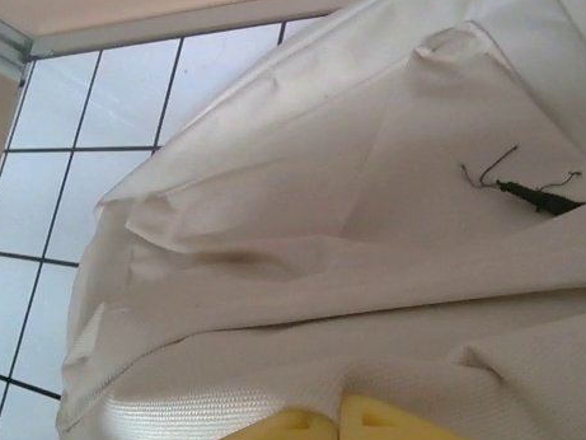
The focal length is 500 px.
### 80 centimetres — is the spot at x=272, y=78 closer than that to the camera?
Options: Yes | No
Yes

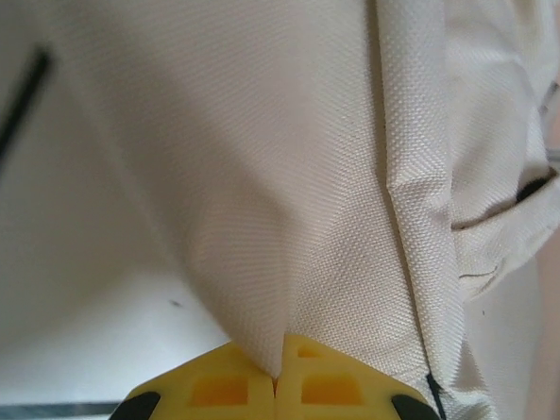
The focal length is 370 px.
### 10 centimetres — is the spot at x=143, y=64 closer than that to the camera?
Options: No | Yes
Yes

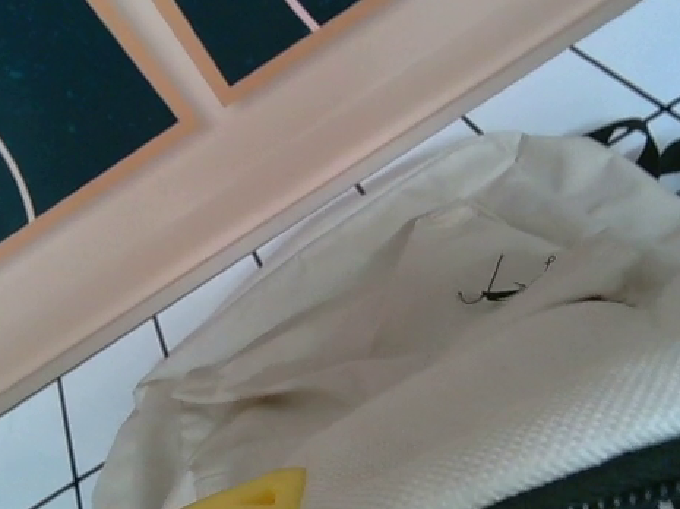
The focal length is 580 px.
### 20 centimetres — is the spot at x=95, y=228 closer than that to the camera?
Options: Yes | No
No

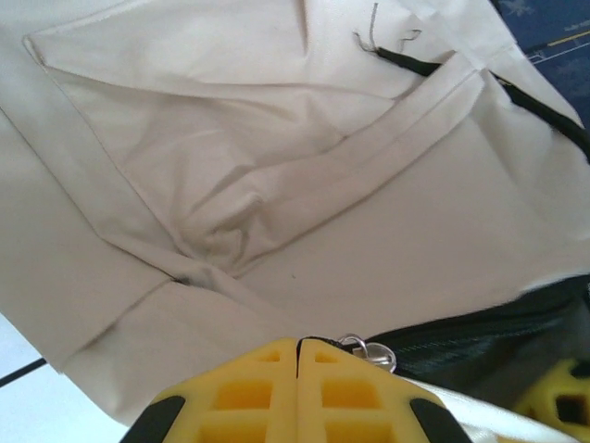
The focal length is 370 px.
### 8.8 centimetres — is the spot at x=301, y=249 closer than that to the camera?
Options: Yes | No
No

